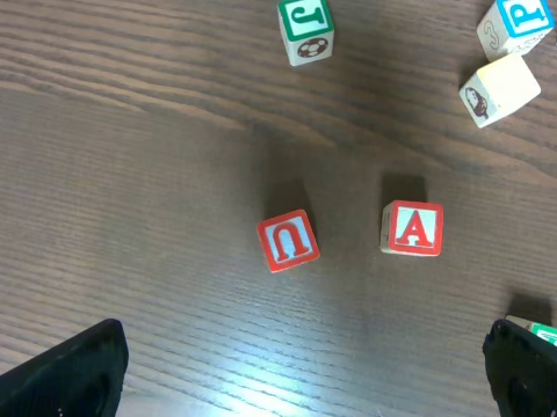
The depth at the spot at (8,52) is 11.1 inches.
The distance between the lens and the spot at (320,68) is 10.3 inches.
The camera sees the spot at (308,111) at a depth of 10.2 inches.
